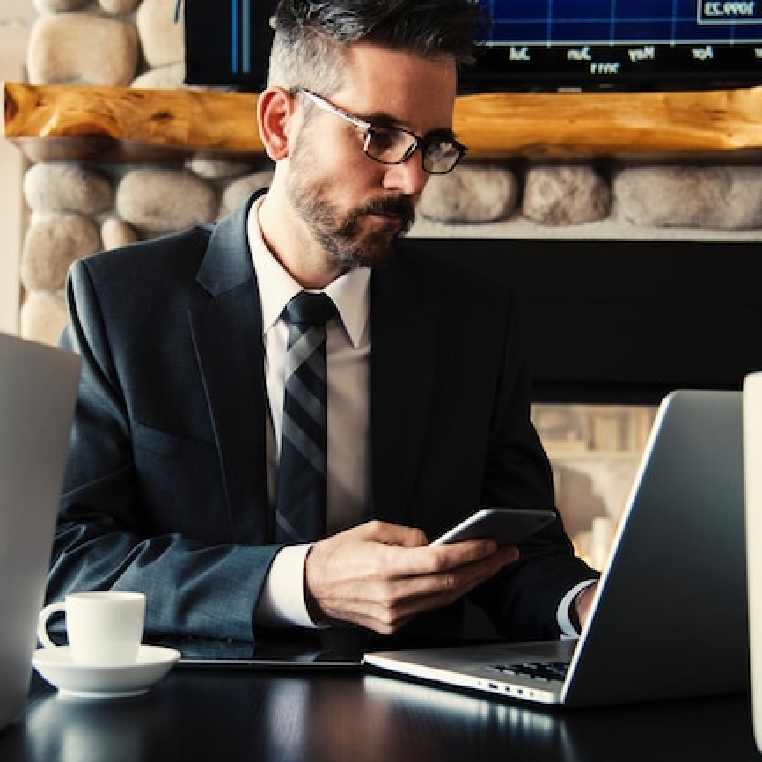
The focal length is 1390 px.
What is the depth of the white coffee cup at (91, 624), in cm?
101.9
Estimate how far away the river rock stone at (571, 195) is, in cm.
274.0
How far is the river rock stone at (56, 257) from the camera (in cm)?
277.9
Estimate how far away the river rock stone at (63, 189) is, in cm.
279.9
